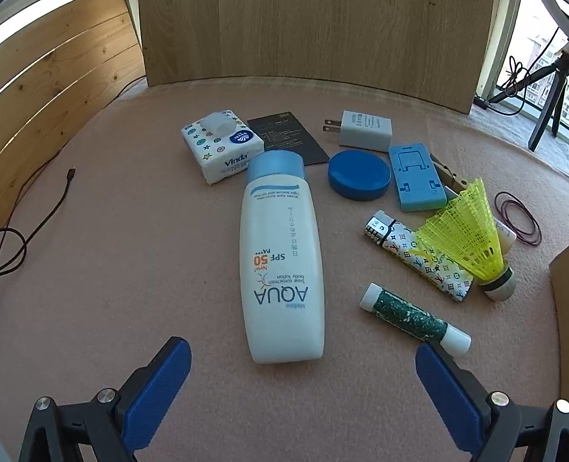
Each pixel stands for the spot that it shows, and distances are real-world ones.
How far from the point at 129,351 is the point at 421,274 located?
7.73 inches

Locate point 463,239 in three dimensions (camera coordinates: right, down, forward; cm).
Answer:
(11.2, 0.2, 14.1)

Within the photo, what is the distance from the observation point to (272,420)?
0.112 metres

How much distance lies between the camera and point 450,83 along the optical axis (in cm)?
27.3

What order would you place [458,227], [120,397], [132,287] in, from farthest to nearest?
1. [132,287]
2. [458,227]
3. [120,397]

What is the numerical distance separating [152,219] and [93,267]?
6.7 centimetres

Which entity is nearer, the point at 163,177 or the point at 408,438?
the point at 408,438

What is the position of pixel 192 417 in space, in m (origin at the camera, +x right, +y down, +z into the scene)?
(-0.054, 0.101, 0.114)

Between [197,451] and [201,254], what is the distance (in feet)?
0.415

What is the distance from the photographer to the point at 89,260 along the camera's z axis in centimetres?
18.4

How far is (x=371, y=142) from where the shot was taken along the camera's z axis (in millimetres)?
223

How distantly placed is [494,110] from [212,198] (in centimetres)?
45.1

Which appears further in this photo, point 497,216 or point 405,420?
point 497,216

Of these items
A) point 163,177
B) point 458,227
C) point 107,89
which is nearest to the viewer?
point 458,227

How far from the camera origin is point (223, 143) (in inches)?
8.09

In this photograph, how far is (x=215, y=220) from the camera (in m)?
0.194

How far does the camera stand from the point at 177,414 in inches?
4.53

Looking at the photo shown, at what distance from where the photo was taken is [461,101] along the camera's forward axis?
0.283 meters

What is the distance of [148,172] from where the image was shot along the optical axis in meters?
0.240

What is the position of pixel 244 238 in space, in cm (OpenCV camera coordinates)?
(-2.4, 0.4, 15.6)

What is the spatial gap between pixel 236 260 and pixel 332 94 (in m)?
0.258

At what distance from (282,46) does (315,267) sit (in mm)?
343
